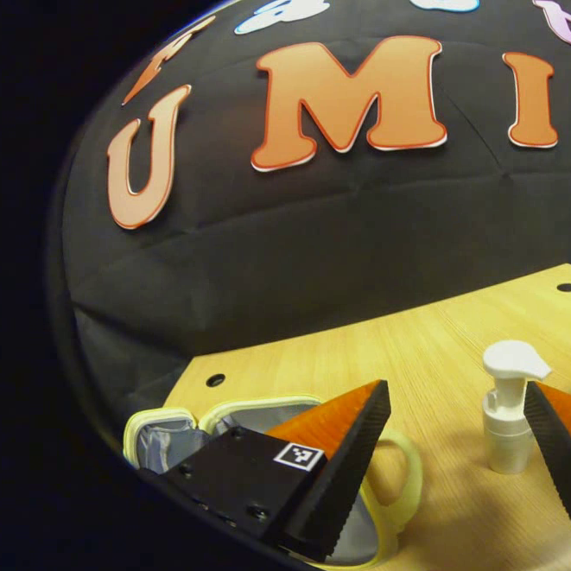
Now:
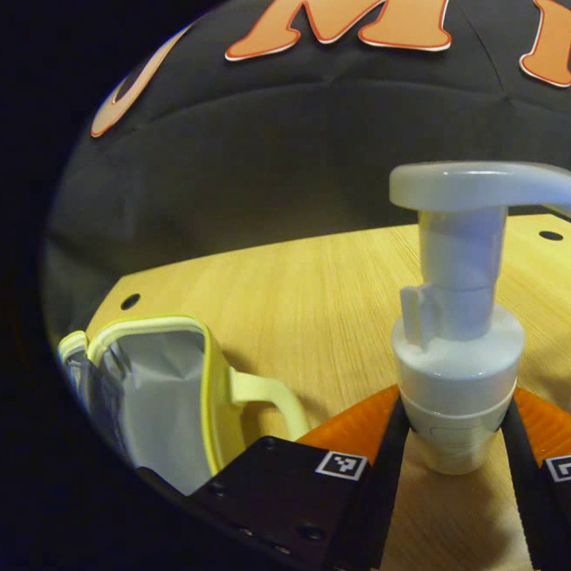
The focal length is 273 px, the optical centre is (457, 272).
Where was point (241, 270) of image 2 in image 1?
[316, 350]
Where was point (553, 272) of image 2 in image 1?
[568, 322]
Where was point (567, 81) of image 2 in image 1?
[553, 140]
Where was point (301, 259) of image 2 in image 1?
[366, 338]
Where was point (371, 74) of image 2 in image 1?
[390, 179]
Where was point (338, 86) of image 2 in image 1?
[365, 194]
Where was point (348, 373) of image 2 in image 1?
[425, 419]
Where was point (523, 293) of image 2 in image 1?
[545, 346]
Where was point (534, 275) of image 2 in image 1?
[551, 327]
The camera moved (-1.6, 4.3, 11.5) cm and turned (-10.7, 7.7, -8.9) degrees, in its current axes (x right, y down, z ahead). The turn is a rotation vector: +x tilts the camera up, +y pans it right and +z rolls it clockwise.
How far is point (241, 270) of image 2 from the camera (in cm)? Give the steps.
In image 1: (316, 350)
Lens distortion: too large to triangulate
Estimated depth: about 34.2 cm
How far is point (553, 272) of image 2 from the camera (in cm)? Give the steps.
In image 1: (568, 322)
Lens distortion: too large to triangulate
Estimated depth: about 39.7 cm
